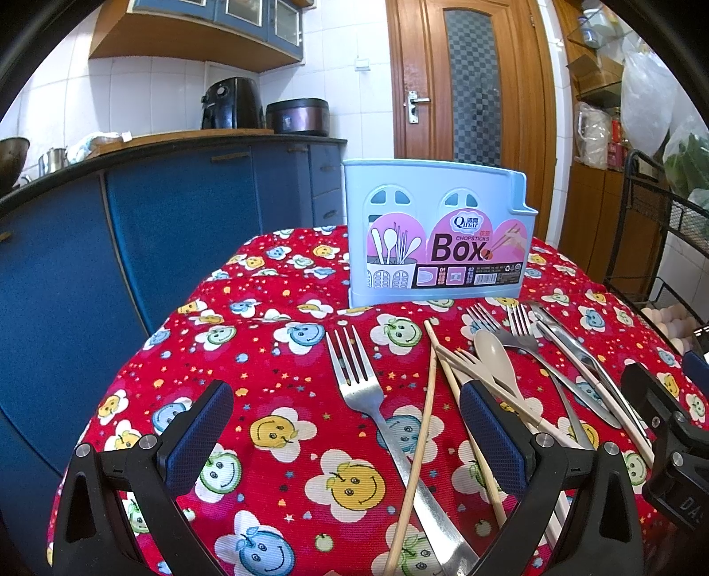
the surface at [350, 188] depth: 21 centimeters
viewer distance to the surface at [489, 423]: 8 centimeters
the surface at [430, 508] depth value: 10 centimeters
